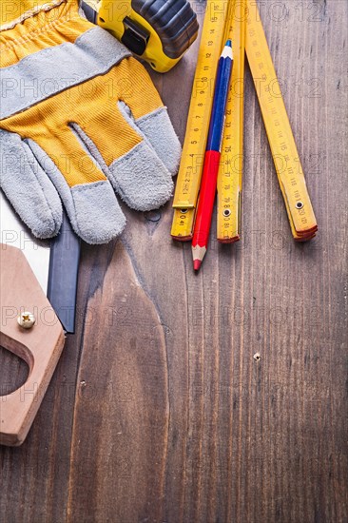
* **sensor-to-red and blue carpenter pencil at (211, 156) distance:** 81.6 cm
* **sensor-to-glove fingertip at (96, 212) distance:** 79.5 cm
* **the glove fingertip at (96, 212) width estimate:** 3.6 cm
